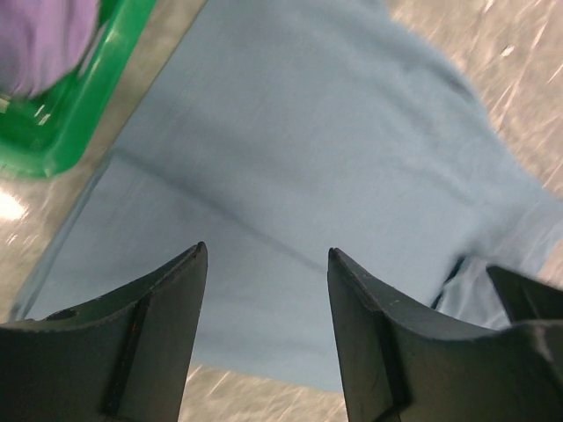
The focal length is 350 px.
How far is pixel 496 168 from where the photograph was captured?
0.416m

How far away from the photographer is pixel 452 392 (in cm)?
4.9

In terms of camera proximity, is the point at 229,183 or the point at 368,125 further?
the point at 368,125

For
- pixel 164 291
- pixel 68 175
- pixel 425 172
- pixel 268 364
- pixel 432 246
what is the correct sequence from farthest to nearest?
pixel 432 246
pixel 425 172
pixel 268 364
pixel 68 175
pixel 164 291

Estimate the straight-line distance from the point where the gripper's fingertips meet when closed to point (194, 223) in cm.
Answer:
10.9

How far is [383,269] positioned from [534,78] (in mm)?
287

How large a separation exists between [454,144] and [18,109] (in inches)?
14.47

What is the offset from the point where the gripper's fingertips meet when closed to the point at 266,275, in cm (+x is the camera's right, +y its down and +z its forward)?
(-0.6, 3.5, 14.1)

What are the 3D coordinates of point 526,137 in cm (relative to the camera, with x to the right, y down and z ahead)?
(31.0, -9.5, 42.8)

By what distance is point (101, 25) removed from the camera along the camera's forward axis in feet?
0.535

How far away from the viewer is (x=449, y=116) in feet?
1.124

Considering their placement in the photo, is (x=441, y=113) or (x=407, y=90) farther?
(x=441, y=113)

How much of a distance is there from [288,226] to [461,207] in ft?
0.783

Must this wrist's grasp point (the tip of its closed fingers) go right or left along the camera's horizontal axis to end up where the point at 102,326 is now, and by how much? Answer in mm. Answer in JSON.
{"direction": "left", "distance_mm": 28}

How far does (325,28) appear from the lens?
0.245m

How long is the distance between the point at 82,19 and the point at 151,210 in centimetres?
11.1

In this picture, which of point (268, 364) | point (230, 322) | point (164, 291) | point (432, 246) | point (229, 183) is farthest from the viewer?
point (432, 246)

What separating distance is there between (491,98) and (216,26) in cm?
31.1

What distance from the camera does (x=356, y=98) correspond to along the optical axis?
0.914ft

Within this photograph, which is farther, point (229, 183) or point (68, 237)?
point (229, 183)

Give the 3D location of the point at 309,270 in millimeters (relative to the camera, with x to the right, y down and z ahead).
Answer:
(26, 52, 313)

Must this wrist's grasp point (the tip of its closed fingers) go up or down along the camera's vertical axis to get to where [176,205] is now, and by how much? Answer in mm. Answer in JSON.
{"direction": "up", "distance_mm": 23}

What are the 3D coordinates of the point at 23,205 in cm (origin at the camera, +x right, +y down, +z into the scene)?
(-14.2, -0.4, 18.9)

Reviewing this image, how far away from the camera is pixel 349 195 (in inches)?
12.12

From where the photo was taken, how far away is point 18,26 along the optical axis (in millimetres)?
153

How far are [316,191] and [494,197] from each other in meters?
0.285

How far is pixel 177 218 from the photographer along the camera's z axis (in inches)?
9.27
